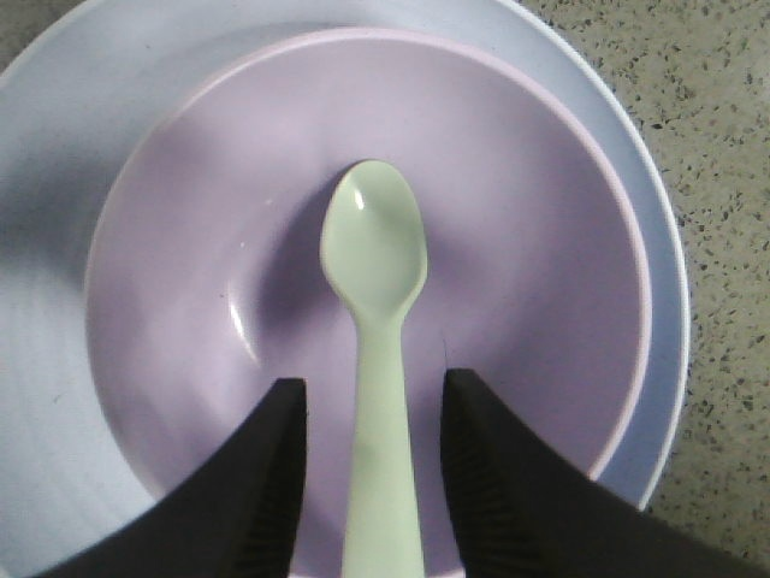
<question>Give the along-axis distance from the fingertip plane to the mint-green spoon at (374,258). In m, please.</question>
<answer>I'd say 0.070 m.</answer>
